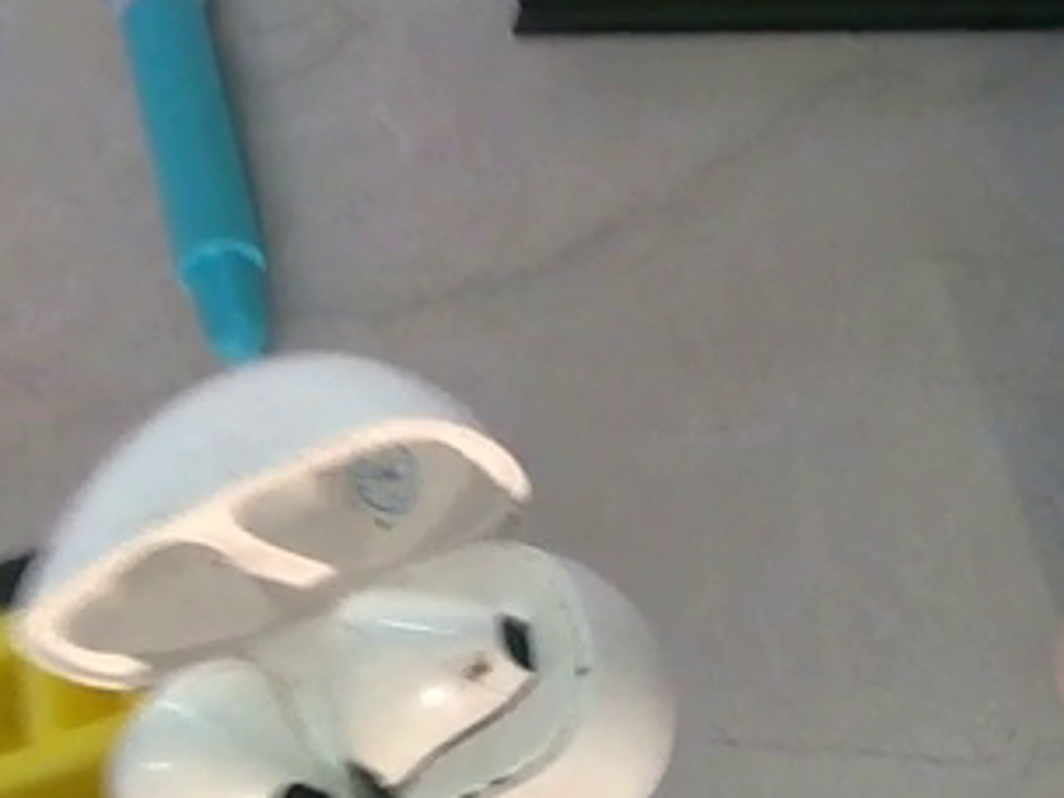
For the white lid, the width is 2 centimetres.
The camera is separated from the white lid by 11 centimetres.
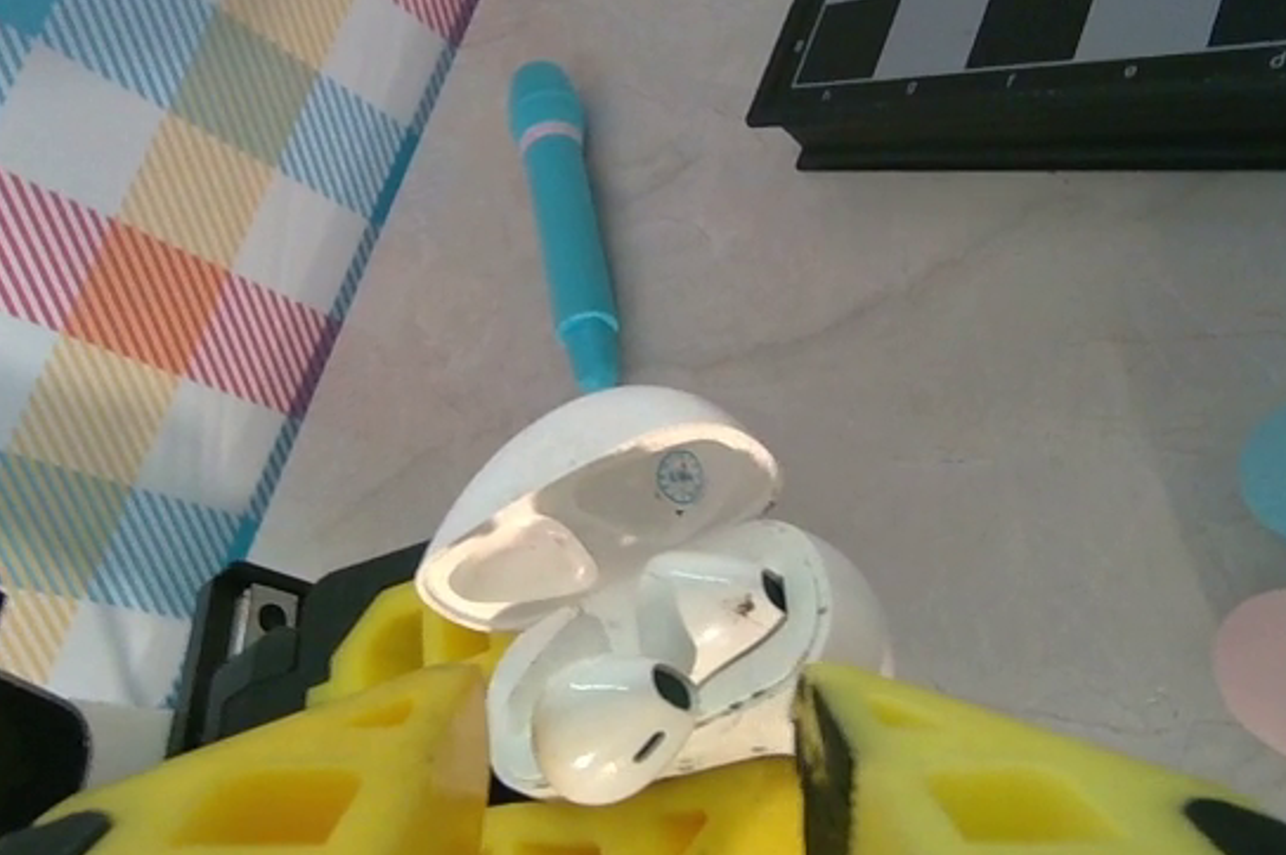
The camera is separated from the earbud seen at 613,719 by 10 centimetres.
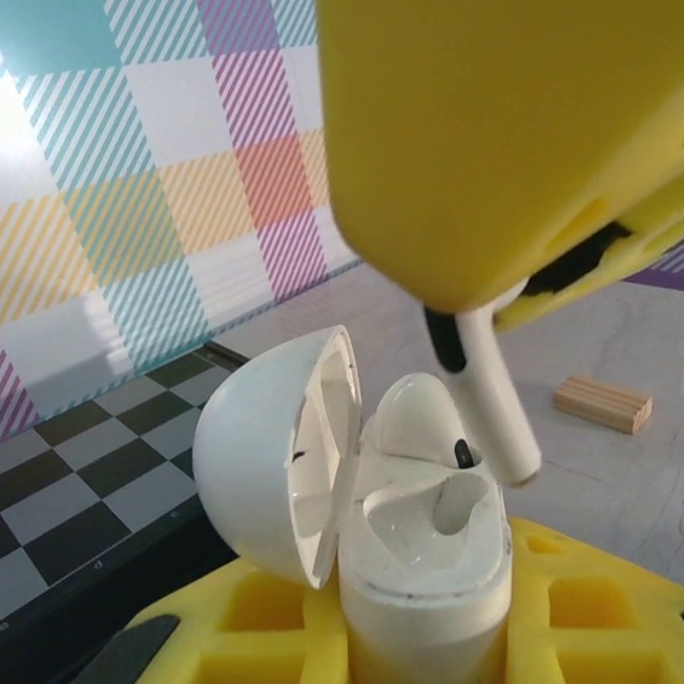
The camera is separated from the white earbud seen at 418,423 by 8 centimetres.
